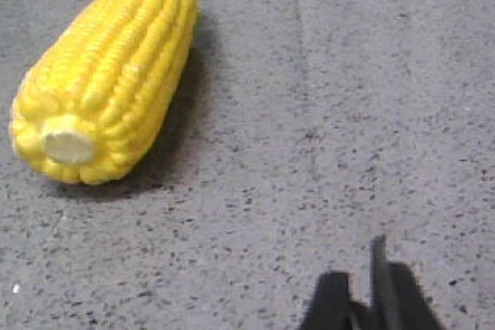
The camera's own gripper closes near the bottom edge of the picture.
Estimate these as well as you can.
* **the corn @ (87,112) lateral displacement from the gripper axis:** 0.10m left
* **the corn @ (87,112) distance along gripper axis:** 0.15m
